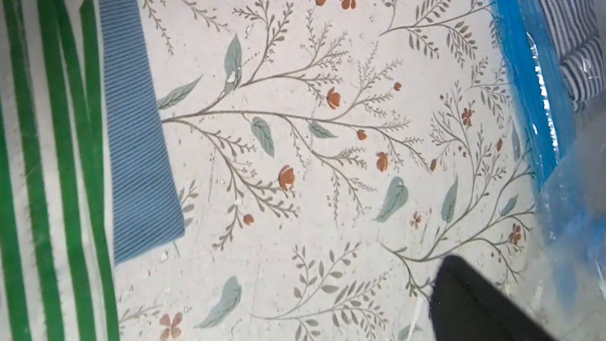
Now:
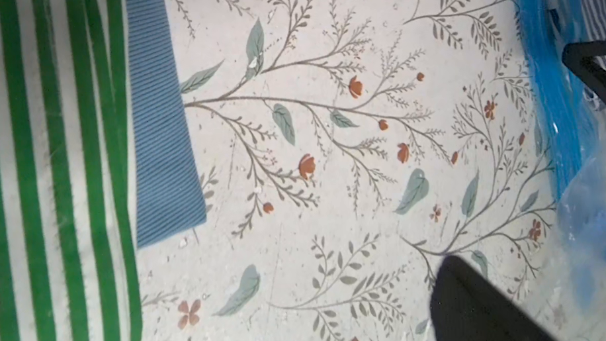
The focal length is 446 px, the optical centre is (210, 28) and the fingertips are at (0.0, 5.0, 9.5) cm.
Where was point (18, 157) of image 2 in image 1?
out of view
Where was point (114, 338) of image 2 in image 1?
out of view
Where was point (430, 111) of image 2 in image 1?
[408, 120]
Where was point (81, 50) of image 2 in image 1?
[55, 72]
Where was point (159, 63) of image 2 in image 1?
[136, 81]
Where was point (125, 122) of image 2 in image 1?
[100, 140]
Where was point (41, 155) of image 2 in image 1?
[17, 176]
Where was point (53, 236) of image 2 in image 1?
[30, 254]
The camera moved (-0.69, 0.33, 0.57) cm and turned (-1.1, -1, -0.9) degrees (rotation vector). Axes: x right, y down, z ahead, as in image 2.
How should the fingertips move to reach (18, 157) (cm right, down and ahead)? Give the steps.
Match in image 1: out of view, so can't triangulate
Depth by eye ≈ 12.6 cm
Right of the camera ≈ -5.4 cm
Down from the camera ≈ 3.4 cm
From the fingertips = (right, down, depth) - fingertips = (-5.4, 3.4, 12.6) - (0.0, 5.0, 9.5) = (-5.4, -1.6, 3.1) cm
Between the fingers? no
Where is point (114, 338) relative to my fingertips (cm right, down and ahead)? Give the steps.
Match in image 1: out of view, so can't triangulate
Depth by eye ≈ 13.7 cm
Right of the camera ≈ -2.9 cm
Down from the camera ≈ 8.9 cm
From the fingertips = (right, down, depth) - fingertips = (-2.9, 8.9, 13.7) - (0.0, 5.0, 9.5) = (-2.9, 3.9, 4.2) cm
Between the fingers? no
